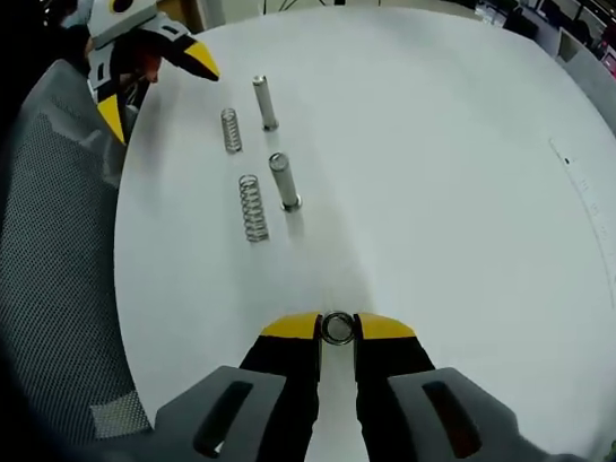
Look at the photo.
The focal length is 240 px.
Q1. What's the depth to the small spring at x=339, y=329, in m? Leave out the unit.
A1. 0.113

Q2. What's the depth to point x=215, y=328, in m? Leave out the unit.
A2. 0.157

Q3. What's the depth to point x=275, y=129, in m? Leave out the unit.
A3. 0.214

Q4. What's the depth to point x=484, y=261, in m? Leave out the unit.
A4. 0.158

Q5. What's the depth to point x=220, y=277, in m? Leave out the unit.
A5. 0.170

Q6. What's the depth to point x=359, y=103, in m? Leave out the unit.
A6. 0.222

